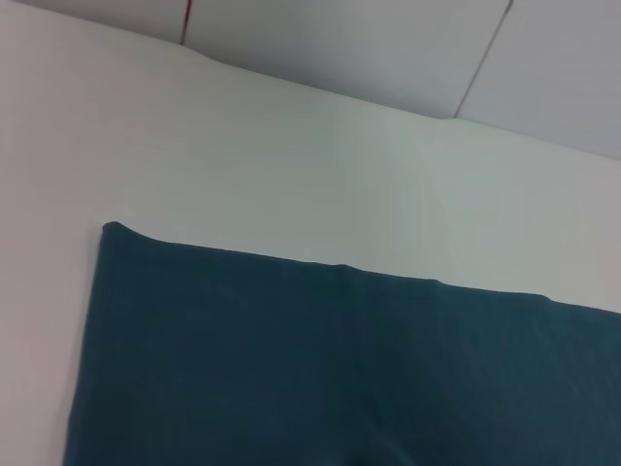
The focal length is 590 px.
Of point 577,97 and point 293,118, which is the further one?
point 577,97

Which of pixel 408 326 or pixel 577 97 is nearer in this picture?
pixel 408 326

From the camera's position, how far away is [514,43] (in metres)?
0.80

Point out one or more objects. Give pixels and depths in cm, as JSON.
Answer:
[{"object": "panelled wall", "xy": [388, 49], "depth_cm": 77.6}]

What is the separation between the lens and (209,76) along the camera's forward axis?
0.71 m

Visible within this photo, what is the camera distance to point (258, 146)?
603 mm

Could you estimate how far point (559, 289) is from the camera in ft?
1.83

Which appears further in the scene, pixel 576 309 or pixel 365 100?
pixel 365 100

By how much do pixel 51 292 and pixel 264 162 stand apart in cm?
26.5

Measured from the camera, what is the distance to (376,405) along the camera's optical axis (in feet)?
1.22

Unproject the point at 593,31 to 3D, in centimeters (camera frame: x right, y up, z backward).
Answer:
(38.7, 27.5, -79.9)

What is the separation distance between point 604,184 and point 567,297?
342mm

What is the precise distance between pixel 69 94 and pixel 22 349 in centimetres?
31.9

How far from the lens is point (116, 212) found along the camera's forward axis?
448mm

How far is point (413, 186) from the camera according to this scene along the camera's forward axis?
2.082 feet

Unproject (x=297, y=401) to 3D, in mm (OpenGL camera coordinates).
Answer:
(-4, -98, -354)

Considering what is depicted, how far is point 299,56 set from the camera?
768mm

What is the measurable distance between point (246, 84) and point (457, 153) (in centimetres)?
27.6
